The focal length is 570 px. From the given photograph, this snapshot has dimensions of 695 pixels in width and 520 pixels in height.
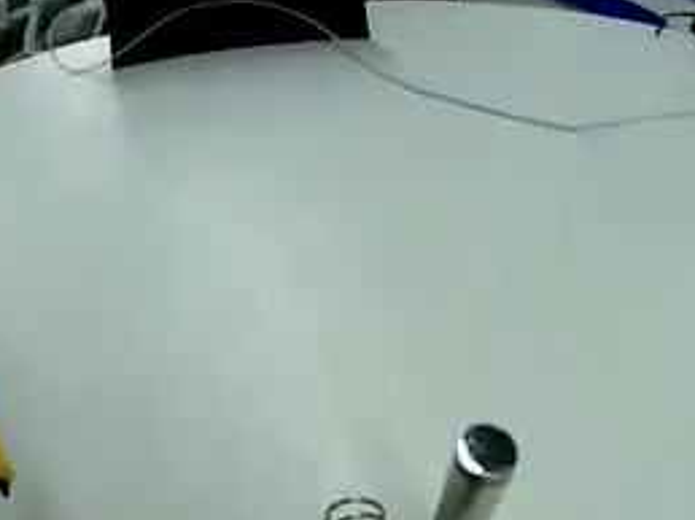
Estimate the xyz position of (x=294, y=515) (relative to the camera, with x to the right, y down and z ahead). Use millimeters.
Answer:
(-15, 68, 141)

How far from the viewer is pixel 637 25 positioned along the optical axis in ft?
2.372

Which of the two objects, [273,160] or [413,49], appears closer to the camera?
[273,160]

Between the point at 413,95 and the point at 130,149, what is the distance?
18.7 cm

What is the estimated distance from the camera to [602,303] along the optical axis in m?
0.214

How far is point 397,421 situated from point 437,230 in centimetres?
10.6

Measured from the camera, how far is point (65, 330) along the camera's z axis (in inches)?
7.82

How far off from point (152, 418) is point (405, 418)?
8.0 centimetres

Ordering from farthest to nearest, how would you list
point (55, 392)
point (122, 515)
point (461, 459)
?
1. point (55, 392)
2. point (122, 515)
3. point (461, 459)

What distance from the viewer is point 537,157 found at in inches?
12.31

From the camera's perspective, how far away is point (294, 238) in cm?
24.1

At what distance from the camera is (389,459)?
0.156m

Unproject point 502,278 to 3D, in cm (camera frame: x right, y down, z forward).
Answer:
(6.2, 0.6, 22.3)

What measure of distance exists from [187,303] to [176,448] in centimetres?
6.6

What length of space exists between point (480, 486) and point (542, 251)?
0.166m

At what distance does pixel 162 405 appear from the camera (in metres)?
0.171

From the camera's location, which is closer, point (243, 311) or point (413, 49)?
point (243, 311)

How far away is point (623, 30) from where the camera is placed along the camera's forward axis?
66.7 centimetres

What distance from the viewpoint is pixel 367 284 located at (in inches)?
8.59

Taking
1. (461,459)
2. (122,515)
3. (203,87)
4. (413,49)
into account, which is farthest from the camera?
(413,49)

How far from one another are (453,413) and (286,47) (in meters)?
0.397

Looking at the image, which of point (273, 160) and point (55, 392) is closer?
point (55, 392)

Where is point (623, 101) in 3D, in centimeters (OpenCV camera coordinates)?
(22.0, -14.1, 41.7)
